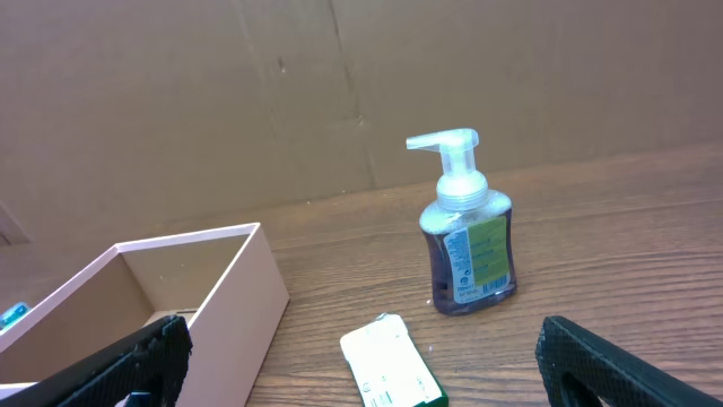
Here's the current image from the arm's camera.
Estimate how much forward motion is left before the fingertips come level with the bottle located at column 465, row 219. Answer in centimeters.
about 20.1 cm
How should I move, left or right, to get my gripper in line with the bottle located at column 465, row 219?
right
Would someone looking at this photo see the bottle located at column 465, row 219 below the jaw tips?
no
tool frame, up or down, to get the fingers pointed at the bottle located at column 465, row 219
down
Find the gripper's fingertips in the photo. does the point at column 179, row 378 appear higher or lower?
lower
